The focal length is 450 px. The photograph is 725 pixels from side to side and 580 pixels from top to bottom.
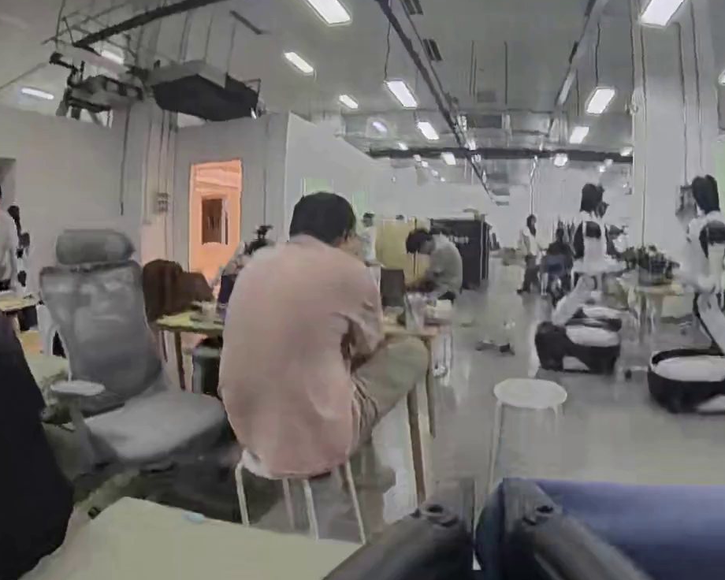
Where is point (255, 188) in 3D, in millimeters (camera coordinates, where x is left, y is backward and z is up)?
(1633, -6583, 1479)

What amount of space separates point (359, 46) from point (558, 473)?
6466mm

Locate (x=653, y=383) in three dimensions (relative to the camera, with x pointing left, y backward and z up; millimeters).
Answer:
(-1823, -2391, -614)

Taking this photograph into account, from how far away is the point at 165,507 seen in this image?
958mm

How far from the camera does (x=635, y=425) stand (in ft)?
7.226

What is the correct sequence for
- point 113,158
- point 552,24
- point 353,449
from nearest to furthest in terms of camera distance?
point 353,449 < point 552,24 < point 113,158

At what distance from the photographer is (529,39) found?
19.430 feet

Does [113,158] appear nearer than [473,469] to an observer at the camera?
No

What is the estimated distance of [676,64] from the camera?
407.6 centimetres

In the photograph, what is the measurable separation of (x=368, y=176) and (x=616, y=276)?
16.999 ft

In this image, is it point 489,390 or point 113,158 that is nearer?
point 489,390

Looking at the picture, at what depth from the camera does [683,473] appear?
163.3cm

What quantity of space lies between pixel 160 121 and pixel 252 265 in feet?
21.274

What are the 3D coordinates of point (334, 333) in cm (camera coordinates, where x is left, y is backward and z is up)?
(7.9, -124.5, -11.9)

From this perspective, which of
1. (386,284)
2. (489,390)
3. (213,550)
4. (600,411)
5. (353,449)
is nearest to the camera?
(213,550)

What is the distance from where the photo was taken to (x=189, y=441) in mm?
1466

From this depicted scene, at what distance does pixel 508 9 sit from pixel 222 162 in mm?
4793

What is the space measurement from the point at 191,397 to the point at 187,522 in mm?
909

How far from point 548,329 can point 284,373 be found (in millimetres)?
2753

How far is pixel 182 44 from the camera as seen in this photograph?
5901 mm

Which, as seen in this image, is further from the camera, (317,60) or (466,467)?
(317,60)

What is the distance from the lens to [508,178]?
21.503 ft

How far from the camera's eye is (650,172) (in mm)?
4411
